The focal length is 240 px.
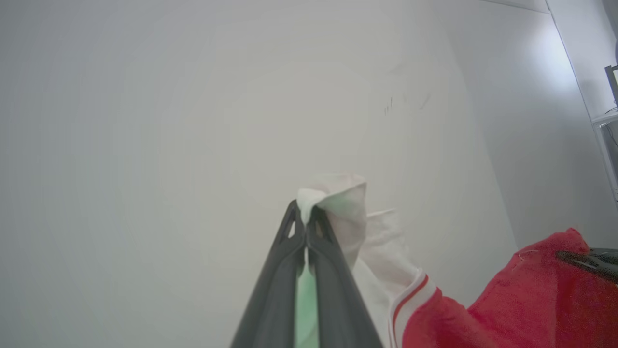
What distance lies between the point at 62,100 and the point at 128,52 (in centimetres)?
11.6

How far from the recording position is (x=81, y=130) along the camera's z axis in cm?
31.9

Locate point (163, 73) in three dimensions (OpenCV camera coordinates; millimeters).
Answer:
(-227, -172, 359)

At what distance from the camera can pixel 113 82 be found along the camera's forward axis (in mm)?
338

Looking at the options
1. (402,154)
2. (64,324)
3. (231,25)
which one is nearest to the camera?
(64,324)

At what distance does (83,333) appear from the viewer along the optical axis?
272mm

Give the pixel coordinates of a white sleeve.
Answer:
(347, 203)

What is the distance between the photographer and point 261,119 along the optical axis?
401 mm

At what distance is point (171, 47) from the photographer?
370 millimetres

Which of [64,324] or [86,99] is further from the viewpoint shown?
[86,99]

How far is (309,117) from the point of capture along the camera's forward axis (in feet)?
1.428

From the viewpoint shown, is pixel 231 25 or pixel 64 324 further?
pixel 231 25

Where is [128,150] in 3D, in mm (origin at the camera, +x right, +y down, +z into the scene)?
(-257, -49, 329)

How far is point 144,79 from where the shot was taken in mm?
350

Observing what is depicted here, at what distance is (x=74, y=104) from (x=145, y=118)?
98 mm

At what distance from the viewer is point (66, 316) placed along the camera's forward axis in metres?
0.270

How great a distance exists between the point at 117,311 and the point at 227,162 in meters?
0.241

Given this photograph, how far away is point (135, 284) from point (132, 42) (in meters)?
0.358

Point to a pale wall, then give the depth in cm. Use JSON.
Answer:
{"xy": [193, 120], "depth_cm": 36.1}
